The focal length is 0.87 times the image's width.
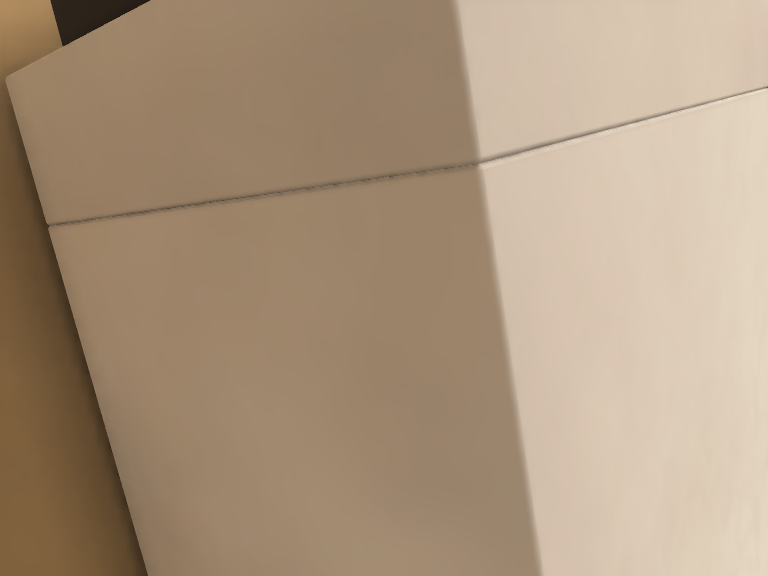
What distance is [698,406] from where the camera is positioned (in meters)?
0.342

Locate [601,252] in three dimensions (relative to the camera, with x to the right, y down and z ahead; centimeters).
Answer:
(8.1, -1.3, 25.0)

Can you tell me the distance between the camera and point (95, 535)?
0.410 metres

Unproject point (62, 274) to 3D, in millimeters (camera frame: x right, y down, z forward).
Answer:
(-179, -7, 373)

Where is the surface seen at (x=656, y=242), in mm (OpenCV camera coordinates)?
(120, -20, 295)

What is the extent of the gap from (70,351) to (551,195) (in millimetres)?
308

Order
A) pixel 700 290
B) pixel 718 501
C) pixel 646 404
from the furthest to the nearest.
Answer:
pixel 718 501
pixel 700 290
pixel 646 404

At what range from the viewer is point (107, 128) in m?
0.302

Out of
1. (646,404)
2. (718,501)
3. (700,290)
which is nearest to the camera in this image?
(646,404)

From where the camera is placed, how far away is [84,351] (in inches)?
15.04

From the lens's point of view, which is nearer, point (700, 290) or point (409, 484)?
point (409, 484)

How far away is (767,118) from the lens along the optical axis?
1.527 ft

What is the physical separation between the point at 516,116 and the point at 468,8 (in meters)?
0.036

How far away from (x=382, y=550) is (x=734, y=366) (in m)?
0.254

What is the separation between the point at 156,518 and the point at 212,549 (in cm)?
5.2

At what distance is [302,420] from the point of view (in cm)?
27.0

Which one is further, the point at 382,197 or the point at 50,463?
the point at 50,463

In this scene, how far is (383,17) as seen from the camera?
7.61 inches

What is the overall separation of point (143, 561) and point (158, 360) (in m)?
0.180

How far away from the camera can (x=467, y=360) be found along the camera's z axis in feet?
0.684

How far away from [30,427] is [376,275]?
268 mm

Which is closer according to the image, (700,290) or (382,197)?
(382,197)

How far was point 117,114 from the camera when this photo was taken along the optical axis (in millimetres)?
294
